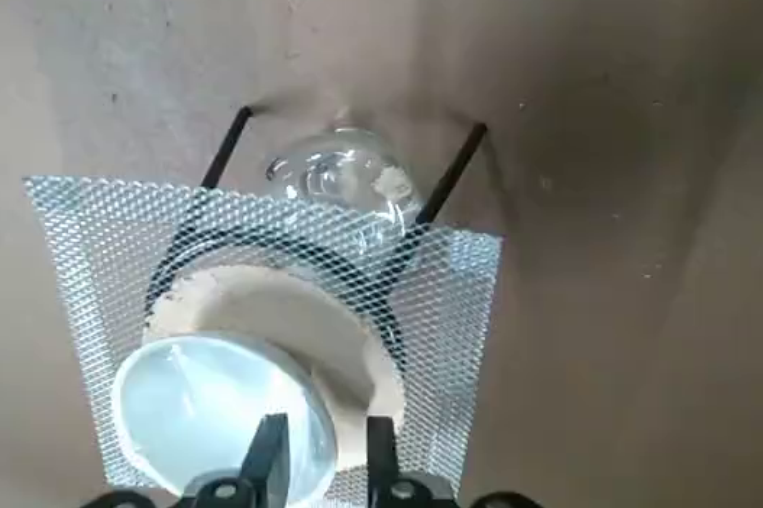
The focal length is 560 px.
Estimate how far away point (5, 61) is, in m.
0.280
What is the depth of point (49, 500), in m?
0.485
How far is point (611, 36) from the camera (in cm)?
22.1
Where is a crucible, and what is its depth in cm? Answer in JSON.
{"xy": [212, 411], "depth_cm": 16.4}
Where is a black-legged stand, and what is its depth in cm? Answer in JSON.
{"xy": [450, 172], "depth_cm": 21.2}
